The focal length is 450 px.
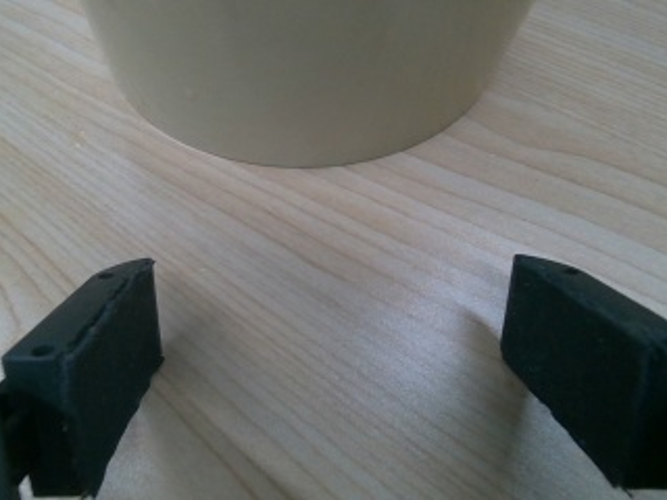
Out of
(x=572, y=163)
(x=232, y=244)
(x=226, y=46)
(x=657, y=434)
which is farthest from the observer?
(x=572, y=163)

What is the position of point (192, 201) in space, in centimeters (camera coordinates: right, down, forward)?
(-3.8, -1.3, 11.9)

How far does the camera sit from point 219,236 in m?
0.114

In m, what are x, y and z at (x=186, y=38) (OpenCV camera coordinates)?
(-0.031, -0.045, 0.093)

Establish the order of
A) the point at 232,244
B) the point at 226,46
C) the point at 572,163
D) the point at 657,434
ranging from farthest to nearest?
1. the point at 572,163
2. the point at 232,244
3. the point at 226,46
4. the point at 657,434

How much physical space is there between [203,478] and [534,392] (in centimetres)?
6.4

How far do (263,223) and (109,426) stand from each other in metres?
0.065

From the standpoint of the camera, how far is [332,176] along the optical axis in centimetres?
12.6

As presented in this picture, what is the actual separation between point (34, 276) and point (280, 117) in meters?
0.072

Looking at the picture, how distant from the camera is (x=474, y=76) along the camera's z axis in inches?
4.90

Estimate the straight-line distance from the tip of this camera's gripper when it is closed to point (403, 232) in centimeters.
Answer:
2.3

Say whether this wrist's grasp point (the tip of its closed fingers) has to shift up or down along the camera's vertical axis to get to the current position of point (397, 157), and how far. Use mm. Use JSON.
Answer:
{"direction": "up", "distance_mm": 33}

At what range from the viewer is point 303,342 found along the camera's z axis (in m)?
0.102

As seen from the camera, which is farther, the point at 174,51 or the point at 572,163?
the point at 572,163

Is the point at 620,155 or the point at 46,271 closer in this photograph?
the point at 46,271

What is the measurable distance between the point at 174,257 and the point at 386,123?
6.4 centimetres

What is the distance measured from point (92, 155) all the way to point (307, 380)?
0.288ft

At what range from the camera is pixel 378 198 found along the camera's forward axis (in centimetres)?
12.3

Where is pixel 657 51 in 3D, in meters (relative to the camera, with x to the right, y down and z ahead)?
(0.109, -0.067, 0.162)

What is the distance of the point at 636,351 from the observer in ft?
0.208

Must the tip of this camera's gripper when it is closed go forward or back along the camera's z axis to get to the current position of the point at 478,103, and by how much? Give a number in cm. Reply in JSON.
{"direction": "forward", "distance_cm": 3.1}

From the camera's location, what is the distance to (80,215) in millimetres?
114

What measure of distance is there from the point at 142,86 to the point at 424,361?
0.326 ft

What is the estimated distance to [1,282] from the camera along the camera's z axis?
0.103 meters

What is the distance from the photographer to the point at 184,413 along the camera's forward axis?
9.2 centimetres

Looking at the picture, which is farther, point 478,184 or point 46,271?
point 478,184

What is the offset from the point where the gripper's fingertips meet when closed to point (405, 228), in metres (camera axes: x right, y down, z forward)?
(0.020, -0.012, 0.007)
